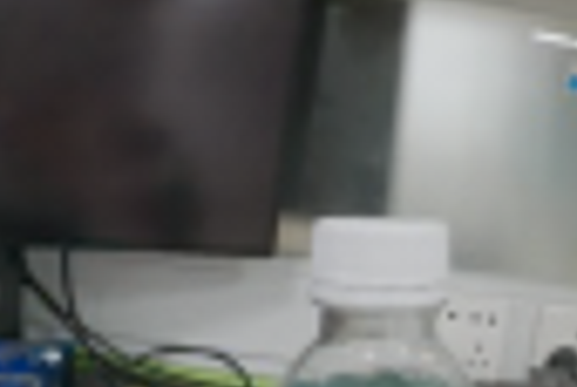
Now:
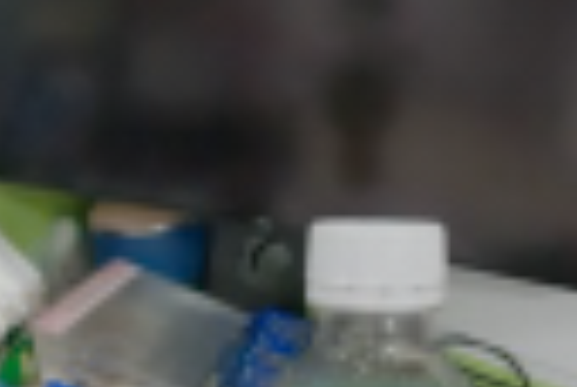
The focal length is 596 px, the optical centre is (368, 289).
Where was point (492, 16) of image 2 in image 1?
[125, 11]
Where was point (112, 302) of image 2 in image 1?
out of view
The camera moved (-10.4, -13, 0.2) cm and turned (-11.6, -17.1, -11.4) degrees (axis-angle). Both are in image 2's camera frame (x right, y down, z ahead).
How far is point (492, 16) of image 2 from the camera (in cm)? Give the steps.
Same point in image 1: (125, 11)
Lens distortion: too large to triangulate
Depth by eye ≈ 37.6 cm
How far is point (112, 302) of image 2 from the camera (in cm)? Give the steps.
Same point in image 1: out of view, so can't triangulate
Depth by eye ≈ 46.6 cm
